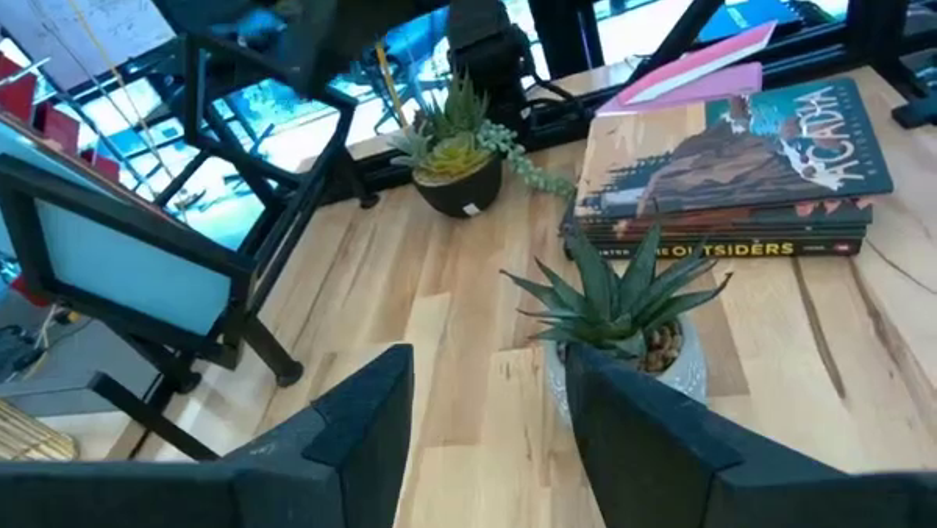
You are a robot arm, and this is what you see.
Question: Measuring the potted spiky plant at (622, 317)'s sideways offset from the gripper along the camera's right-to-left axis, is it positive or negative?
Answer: negative

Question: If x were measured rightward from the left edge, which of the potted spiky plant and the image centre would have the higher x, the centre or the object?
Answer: the object

